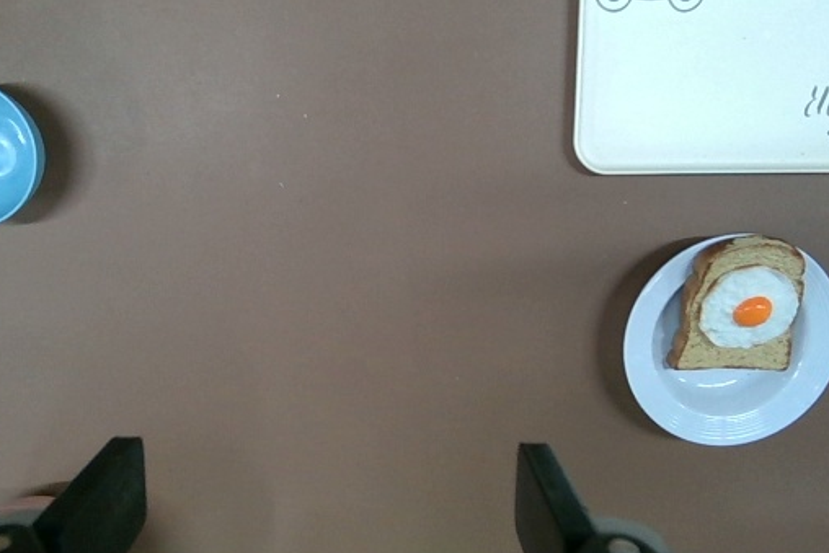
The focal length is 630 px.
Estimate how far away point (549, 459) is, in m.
0.14
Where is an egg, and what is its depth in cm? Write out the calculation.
Position in the image: (749, 305)
Opposite edges: (702, 307), (797, 307)
Size in the image = 797 - 702 = 95 px
True size: about 9.0 cm
Depth = focal length * true size / size in the image = 630 * 9.0 / 95 = 59.7 cm
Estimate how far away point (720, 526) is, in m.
0.69
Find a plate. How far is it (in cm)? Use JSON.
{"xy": [728, 407], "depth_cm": 64.8}
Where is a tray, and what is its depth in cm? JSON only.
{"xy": [735, 23], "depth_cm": 60.5}
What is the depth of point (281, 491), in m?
0.68
